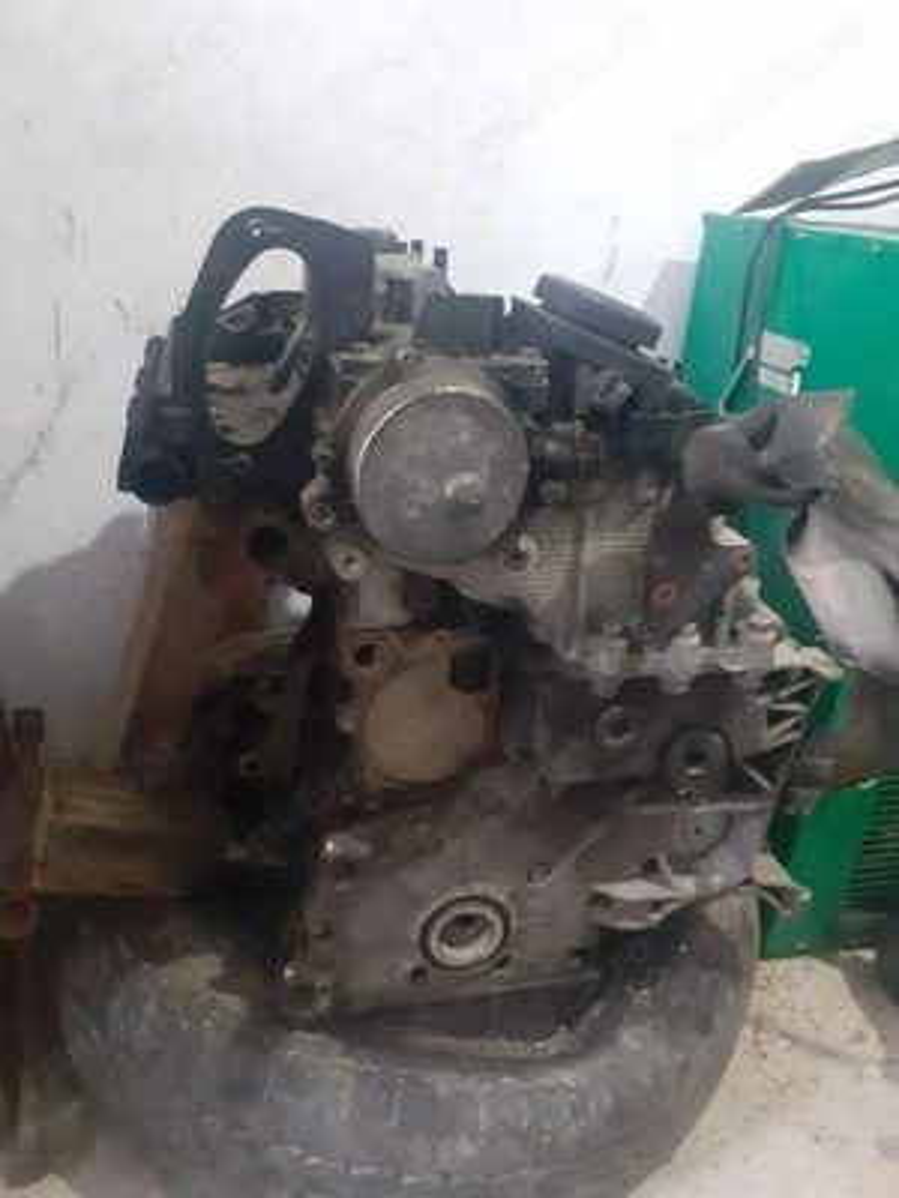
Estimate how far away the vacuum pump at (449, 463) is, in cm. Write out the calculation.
Opposite edges: (438, 362), (438, 566)
True size ≈ 11.0 cm
Size in the image = 566 - 362 = 204 px
Focal length ≈ 930 px
Depth = focal length · true size / size in the image = 930 · 11.0 / 204 = 50.1 cm
